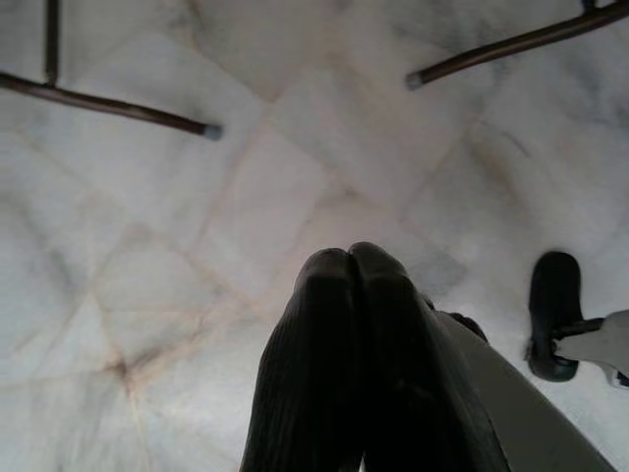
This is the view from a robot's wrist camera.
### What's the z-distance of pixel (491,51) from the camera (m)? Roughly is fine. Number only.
0.55

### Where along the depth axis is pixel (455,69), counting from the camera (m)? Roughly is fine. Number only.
0.59

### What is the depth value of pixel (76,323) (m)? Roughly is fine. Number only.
0.69

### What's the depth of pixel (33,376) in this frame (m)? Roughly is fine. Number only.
0.70

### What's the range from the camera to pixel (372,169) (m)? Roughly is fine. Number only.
0.65

